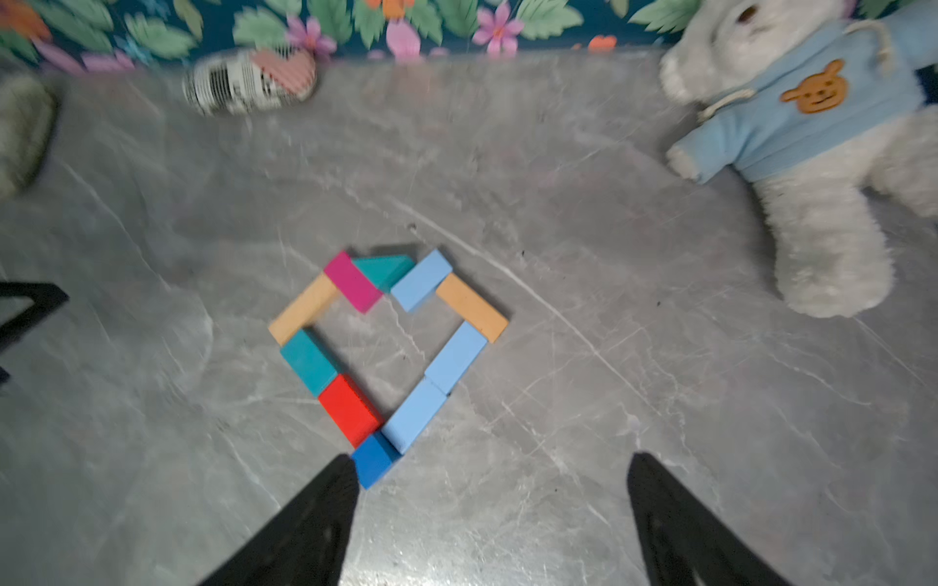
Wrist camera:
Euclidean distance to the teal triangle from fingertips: 26 cm
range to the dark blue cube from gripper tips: 23 cm
